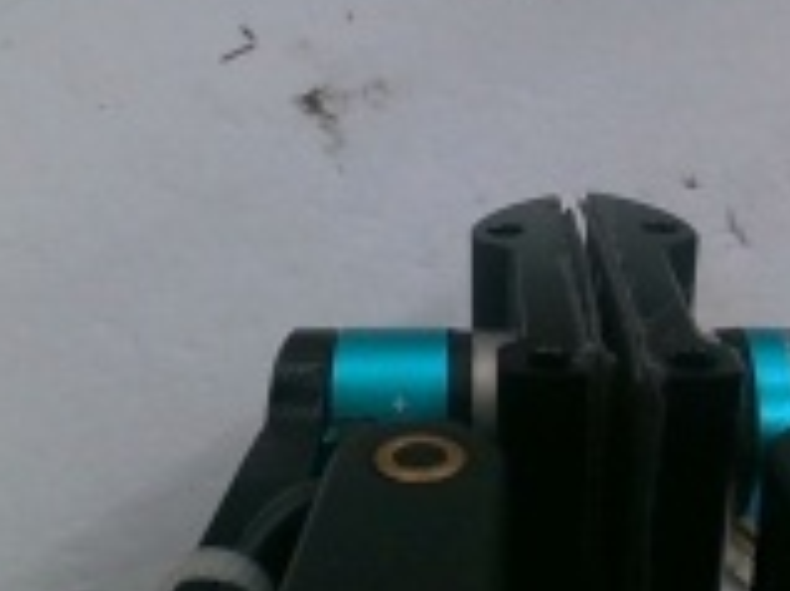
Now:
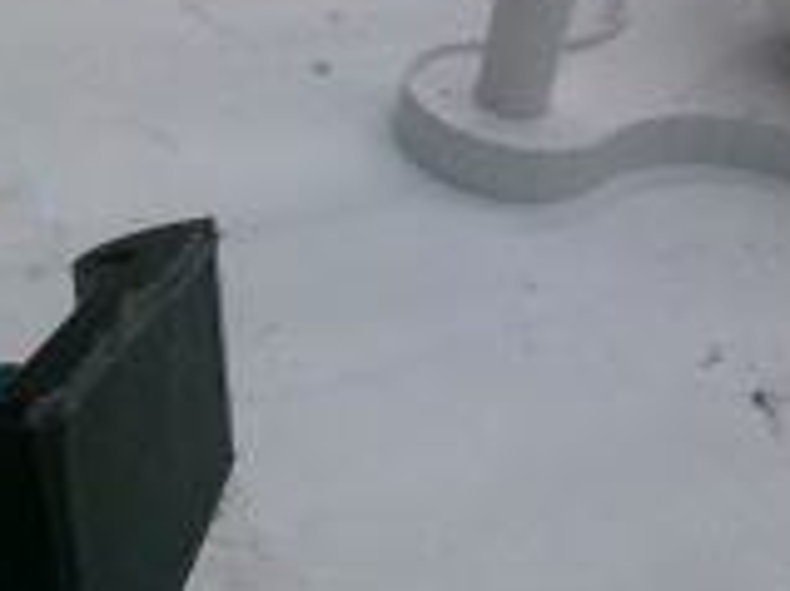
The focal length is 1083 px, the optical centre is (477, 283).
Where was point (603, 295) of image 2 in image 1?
out of view
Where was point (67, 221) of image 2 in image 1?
out of view
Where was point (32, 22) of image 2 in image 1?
out of view
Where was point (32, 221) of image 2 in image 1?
out of view
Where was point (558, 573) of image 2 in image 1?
out of view
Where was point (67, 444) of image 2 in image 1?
on the gripper
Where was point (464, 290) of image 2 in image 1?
out of view
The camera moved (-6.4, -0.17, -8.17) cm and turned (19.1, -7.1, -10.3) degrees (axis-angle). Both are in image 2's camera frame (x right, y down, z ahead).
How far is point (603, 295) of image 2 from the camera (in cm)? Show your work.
Same point in image 1: out of view, so can't triangulate
Estimated depth ≈ 24.9 cm
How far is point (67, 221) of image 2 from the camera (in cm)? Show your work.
Same point in image 1: out of view, so can't triangulate
Estimated depth ≈ 23.6 cm
